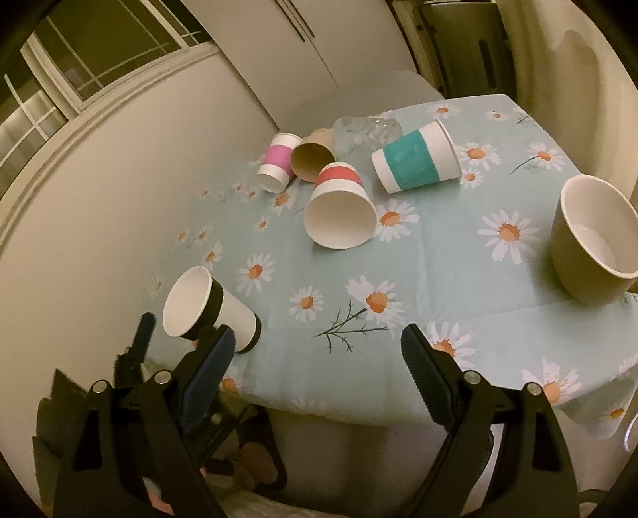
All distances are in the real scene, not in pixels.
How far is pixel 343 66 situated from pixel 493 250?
1.435 metres

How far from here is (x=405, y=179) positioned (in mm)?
240

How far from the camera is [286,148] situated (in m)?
0.372

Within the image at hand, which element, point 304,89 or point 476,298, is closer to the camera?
point 476,298

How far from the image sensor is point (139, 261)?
0.684m

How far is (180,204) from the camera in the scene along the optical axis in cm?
86.0

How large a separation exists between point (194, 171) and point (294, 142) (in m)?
0.772

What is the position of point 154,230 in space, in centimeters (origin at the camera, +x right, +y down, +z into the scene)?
(-58.8, -12.7, 75.0)

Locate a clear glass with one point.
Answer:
(367,130)

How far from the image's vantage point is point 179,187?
857 millimetres

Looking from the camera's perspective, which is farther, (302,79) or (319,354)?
(302,79)

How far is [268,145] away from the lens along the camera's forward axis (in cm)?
143.7

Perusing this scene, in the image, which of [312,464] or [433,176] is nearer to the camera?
[433,176]

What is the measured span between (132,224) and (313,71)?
1.266m

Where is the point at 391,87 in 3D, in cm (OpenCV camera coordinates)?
(22.8, -53.5, 56.8)

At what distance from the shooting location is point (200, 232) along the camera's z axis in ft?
1.581

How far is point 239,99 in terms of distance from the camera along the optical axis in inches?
47.07

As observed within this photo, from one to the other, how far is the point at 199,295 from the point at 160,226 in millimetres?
757

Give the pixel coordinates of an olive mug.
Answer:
[594, 238]
